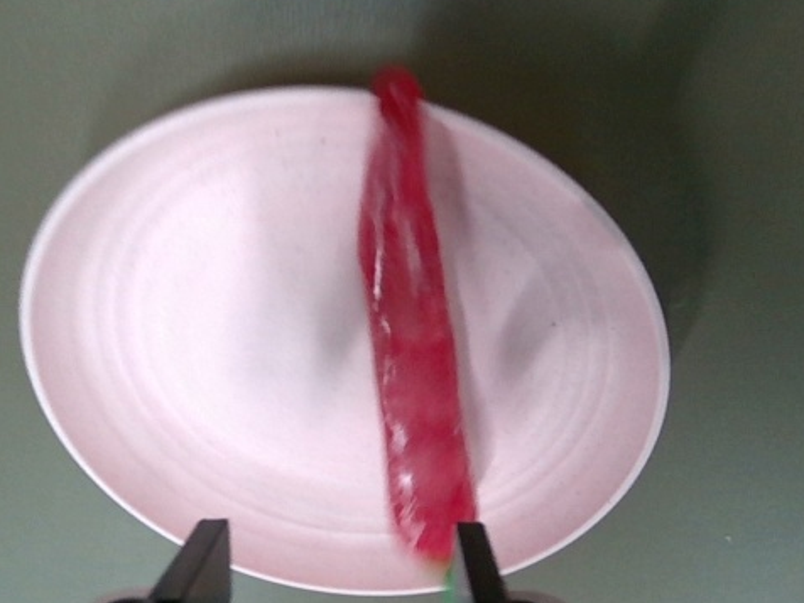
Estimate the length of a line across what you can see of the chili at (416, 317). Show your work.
Actual size ≈ 2.4 cm
Endpoints: (369, 323), (449, 313)
Size in the image = sqrt((449 - 369)^2 + (323 - 313)^2) = 81 px
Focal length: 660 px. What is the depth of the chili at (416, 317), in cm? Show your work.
Depth = focal length * actual size / size in the image = 660 * 2.4 / 81 = 19.6 cm
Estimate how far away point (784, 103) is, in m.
0.165
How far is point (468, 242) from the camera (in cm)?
18.7
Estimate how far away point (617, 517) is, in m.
0.259
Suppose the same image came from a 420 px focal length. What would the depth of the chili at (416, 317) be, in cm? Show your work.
Depth = focal length * actual size / size in the image = 420 * 2.4 / 81 = 12.4 cm
